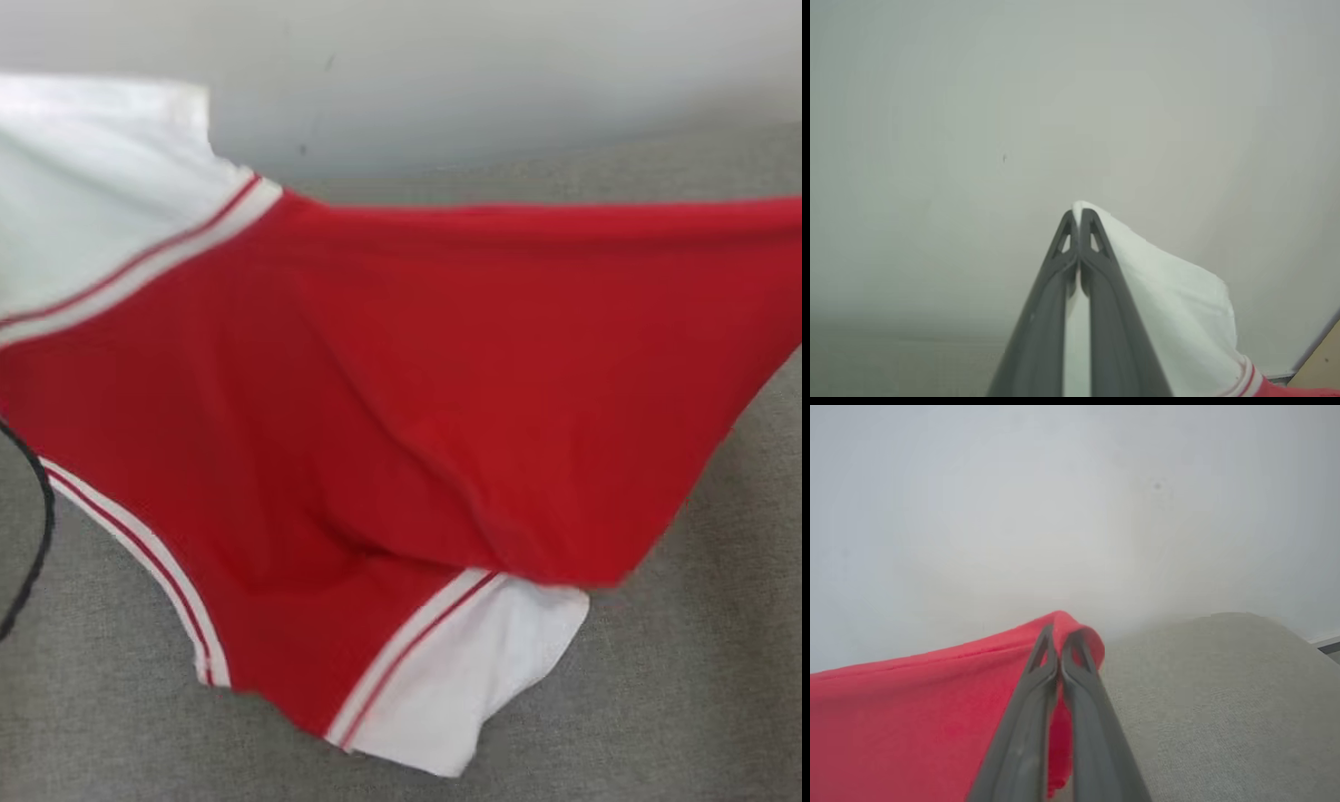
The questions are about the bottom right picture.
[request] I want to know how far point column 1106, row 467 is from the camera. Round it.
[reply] The camera is 49 centimeters from point column 1106, row 467.
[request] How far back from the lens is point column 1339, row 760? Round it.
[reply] The depth is 23 centimeters.
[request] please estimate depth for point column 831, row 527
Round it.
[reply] 48 centimeters or so.
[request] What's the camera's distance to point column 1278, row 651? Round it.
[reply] The depth is 37 centimeters.
